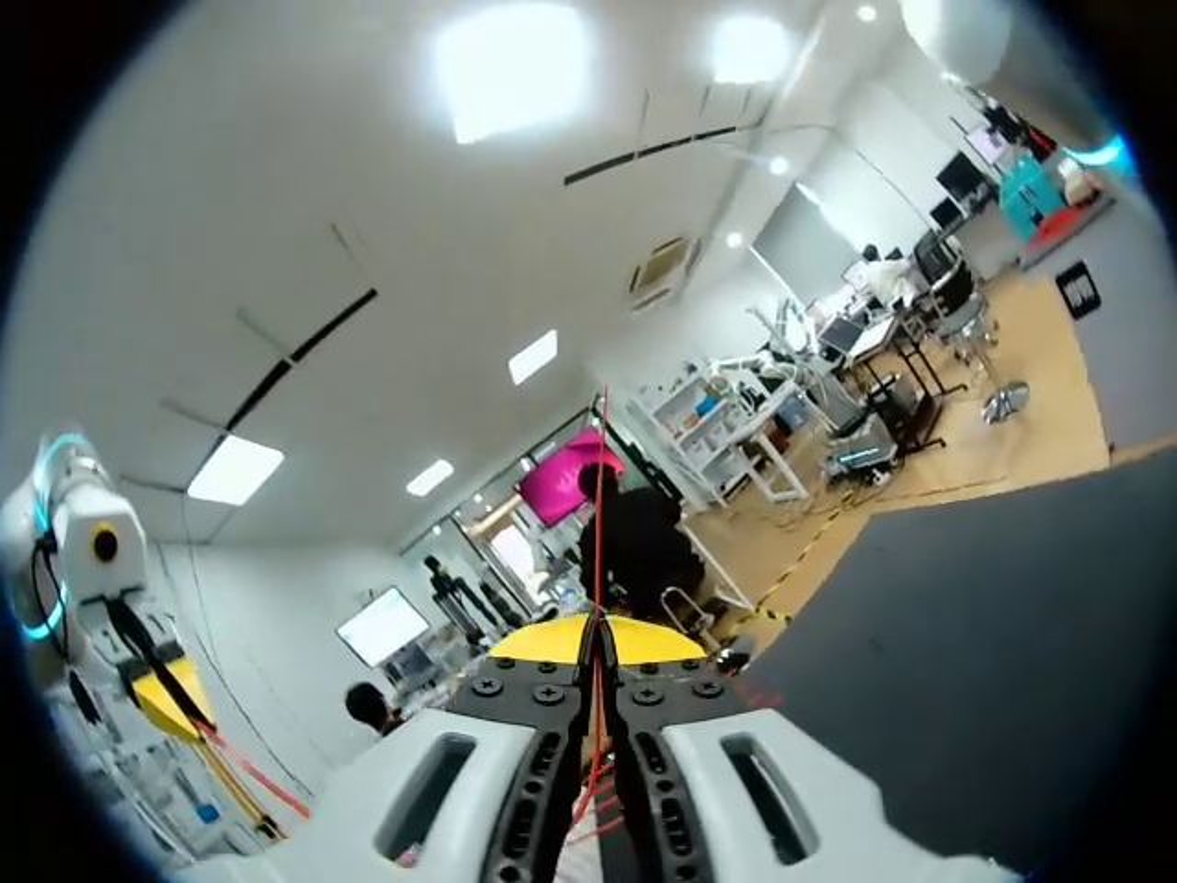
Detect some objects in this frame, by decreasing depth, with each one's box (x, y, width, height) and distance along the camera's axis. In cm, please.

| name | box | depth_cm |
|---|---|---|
| white desk | [725, 381, 84, 121] | 286.6 |
| pink screen | [519, 429, 104, 97] | 232.5 |
| white monitor | [337, 589, 92, 79] | 205.7 |
| laptop | [820, 316, 44, 41] | 194.9 |

